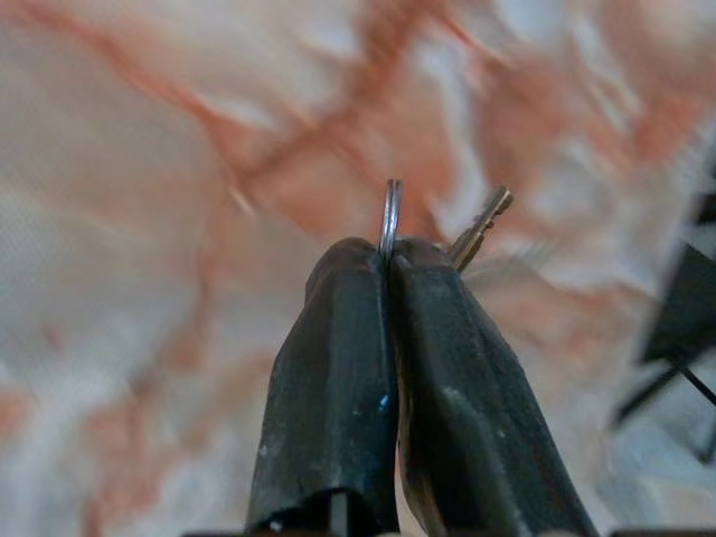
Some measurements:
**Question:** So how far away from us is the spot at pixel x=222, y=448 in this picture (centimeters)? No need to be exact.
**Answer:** 18 cm

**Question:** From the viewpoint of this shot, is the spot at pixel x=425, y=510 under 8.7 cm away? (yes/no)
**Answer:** Yes

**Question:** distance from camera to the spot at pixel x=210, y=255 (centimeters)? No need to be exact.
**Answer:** 14 cm

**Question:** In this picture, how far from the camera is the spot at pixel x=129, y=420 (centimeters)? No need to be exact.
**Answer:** 15 cm

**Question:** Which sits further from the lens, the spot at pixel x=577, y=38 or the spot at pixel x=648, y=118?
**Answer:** The spot at pixel x=648, y=118

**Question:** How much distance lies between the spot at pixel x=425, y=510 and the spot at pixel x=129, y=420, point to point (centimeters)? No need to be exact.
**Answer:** 13 cm

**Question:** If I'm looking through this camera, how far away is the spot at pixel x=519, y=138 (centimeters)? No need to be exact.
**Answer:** 16 cm

